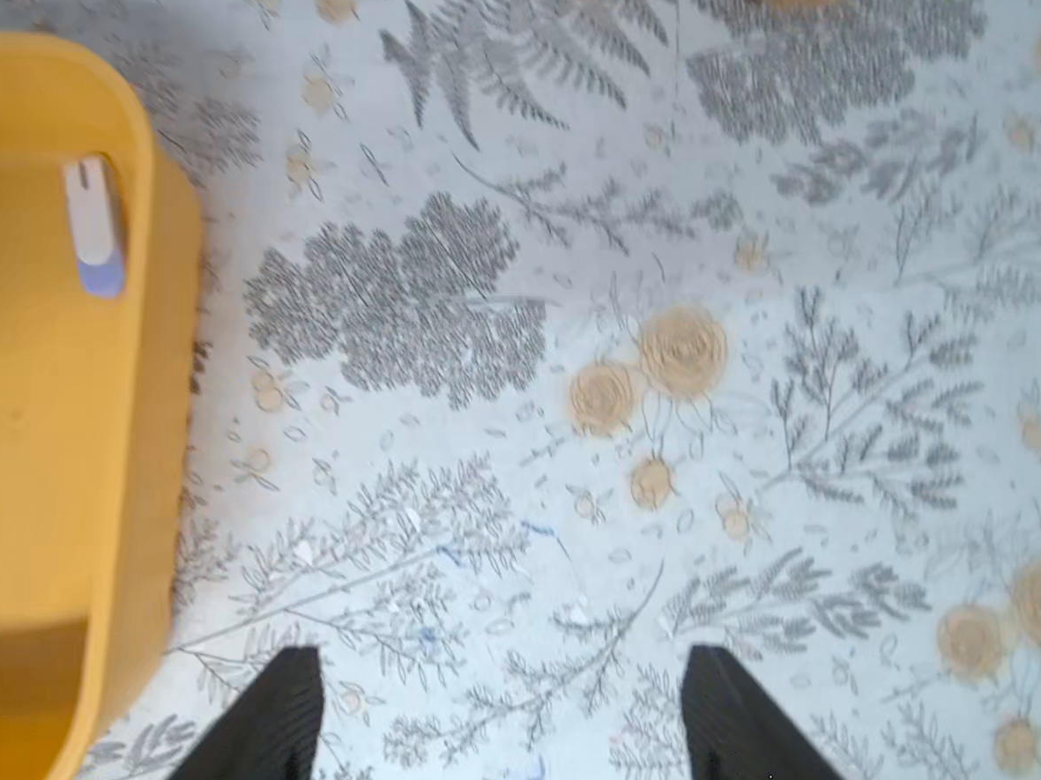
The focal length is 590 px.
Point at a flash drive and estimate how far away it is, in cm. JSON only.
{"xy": [89, 181], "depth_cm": 25.2}
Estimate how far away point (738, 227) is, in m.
0.27
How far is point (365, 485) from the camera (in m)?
0.25
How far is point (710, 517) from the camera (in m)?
0.25
